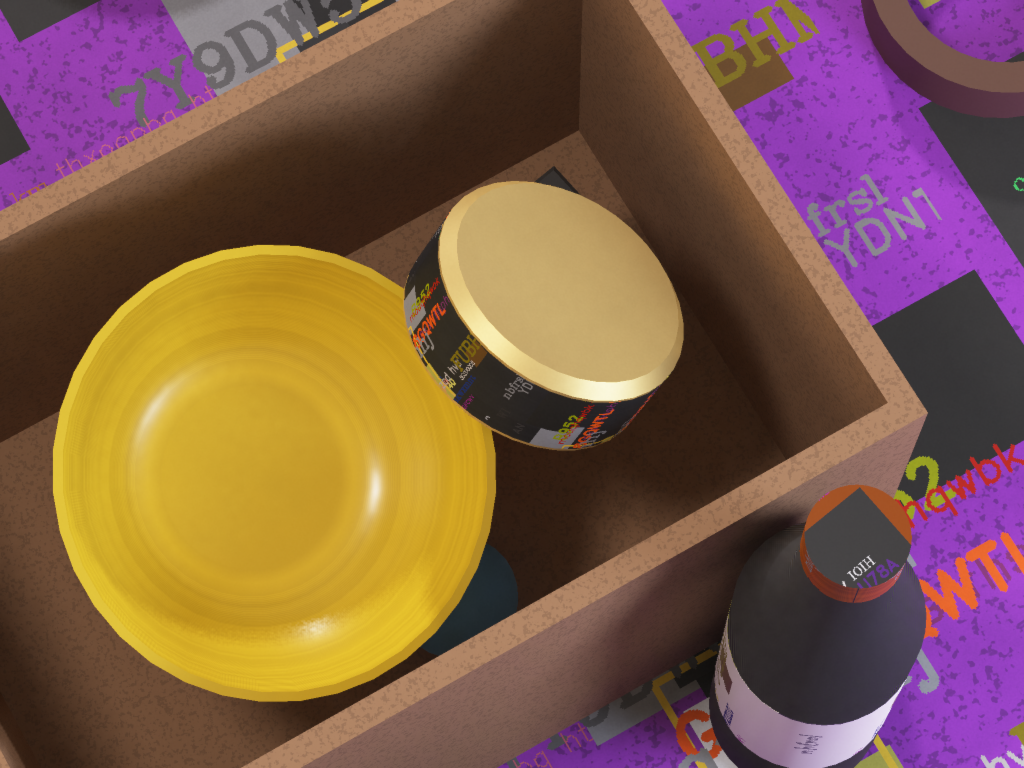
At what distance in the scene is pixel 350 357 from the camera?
997 millimetres

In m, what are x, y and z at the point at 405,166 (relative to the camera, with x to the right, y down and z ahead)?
(-0.037, -0.076, 1.091)

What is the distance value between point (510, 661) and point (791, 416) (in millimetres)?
180

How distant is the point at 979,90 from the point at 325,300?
285 mm

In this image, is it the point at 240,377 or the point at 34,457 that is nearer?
the point at 240,377

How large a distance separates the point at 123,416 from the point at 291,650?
0.296 ft

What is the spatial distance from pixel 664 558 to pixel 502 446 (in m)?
0.194

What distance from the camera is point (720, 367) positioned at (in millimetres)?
1124

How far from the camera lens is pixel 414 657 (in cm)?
109.2

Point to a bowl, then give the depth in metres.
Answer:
(269,476), 0.994 metres

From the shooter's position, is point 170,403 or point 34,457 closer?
point 170,403

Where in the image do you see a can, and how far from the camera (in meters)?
[542, 315], 0.948 meters

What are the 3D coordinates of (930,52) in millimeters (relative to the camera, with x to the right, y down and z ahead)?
(153, -121, 1138)

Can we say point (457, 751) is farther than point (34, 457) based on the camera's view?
No

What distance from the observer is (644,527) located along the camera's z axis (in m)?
1.106

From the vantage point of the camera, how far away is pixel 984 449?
1117 mm

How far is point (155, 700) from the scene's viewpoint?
1089 millimetres

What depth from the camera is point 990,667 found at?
109.2 centimetres

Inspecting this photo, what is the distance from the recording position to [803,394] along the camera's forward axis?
103.9 centimetres
